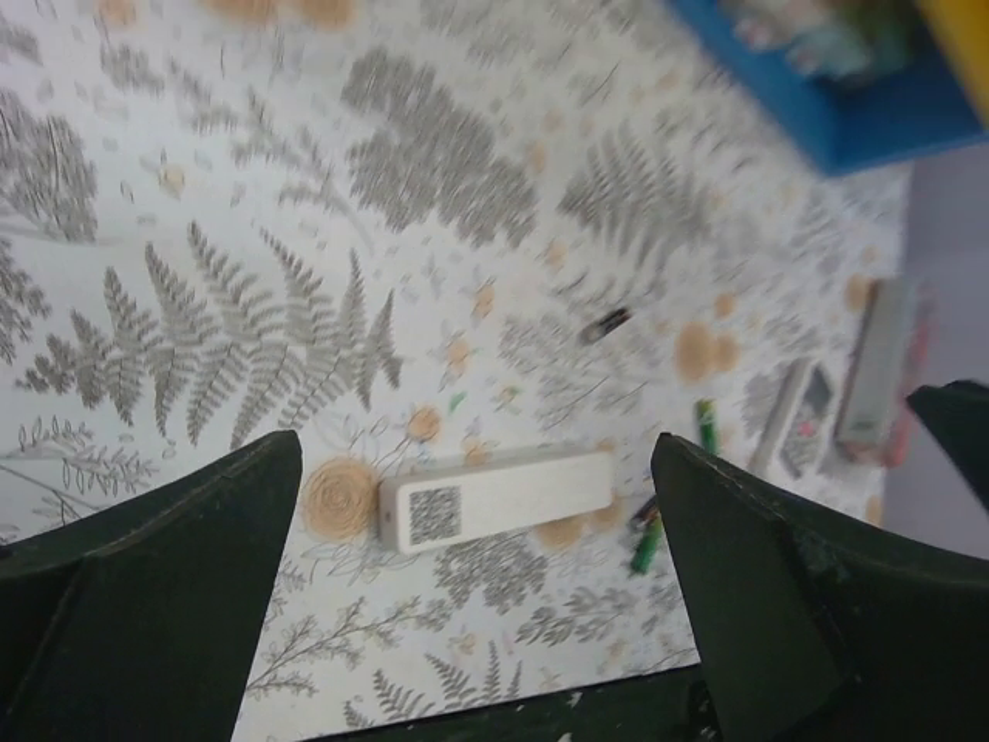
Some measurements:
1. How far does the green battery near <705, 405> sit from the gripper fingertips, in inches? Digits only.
13.8
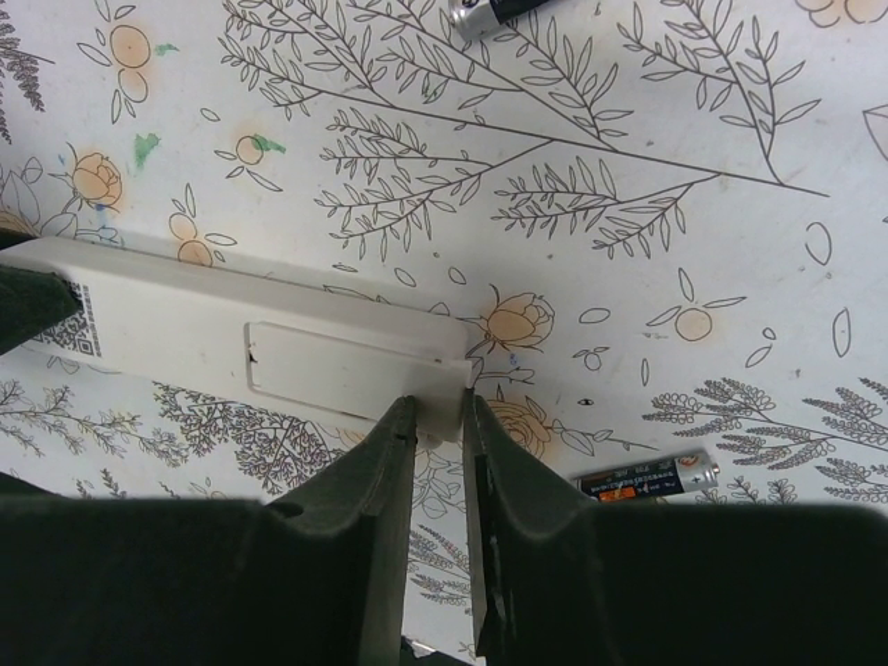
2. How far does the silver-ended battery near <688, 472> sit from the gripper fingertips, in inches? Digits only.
2.8
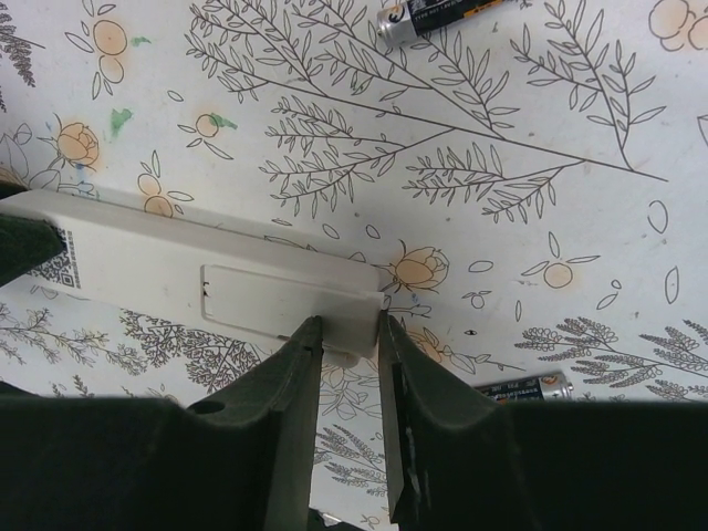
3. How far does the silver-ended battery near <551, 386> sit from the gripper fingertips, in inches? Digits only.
3.0
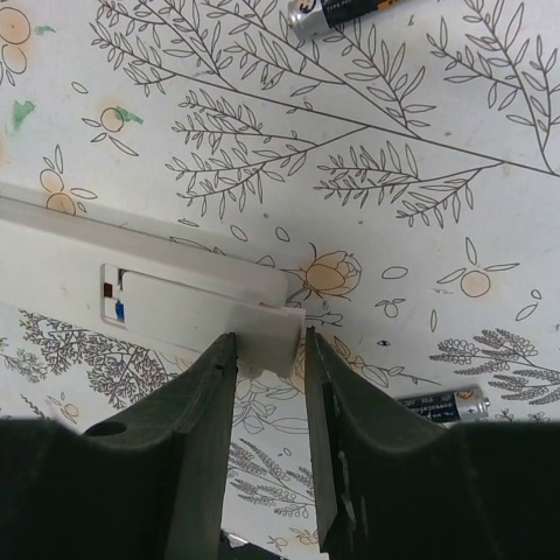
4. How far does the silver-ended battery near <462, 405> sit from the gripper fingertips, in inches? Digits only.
2.8
